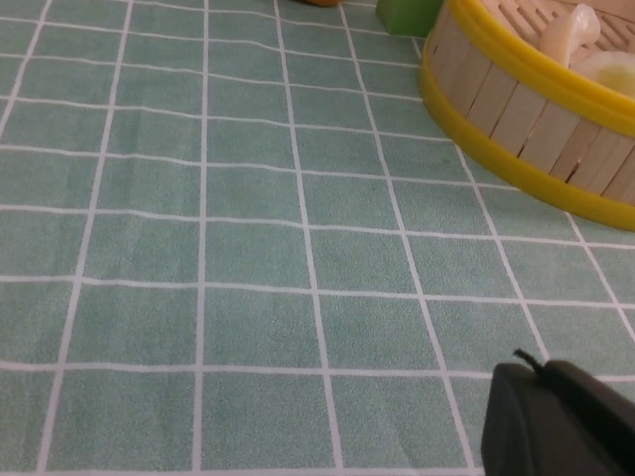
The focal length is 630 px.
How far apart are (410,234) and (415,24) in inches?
7.84

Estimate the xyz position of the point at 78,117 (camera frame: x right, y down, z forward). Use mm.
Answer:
(-120, -60, 315)

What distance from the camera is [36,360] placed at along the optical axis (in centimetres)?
21.8

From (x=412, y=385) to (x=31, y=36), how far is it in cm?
28.4

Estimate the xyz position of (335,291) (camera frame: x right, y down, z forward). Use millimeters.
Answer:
(7, 23, 271)

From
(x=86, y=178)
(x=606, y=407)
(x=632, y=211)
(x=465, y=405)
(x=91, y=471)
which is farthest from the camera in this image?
(x=632, y=211)

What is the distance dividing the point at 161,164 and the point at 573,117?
7.84 inches

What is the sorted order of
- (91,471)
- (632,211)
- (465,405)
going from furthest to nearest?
(632,211) > (465,405) > (91,471)

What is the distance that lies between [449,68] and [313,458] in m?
0.24

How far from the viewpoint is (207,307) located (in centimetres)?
24.9

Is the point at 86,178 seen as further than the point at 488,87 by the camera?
No

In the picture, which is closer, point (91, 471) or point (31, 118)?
point (91, 471)

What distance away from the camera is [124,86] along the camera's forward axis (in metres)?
0.34

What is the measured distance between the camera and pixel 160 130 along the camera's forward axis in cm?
32.1

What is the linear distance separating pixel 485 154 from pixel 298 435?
0.666 ft

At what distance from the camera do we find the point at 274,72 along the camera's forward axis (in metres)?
0.38

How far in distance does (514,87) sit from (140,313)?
21.4cm

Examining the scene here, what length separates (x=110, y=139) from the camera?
30.8 centimetres

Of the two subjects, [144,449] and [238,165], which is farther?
[238,165]

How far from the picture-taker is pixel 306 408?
22.8 centimetres

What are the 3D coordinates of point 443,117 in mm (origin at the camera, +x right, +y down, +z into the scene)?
(73, -70, 372)

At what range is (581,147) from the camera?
1.046 feet

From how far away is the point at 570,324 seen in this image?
0.944 feet
